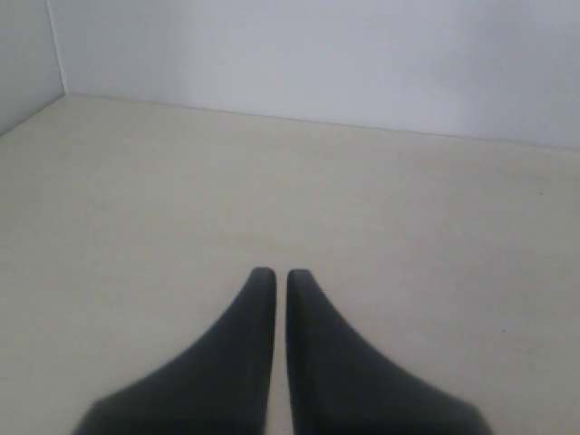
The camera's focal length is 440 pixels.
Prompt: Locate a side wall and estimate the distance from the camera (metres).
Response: (28, 53), 0.610 m

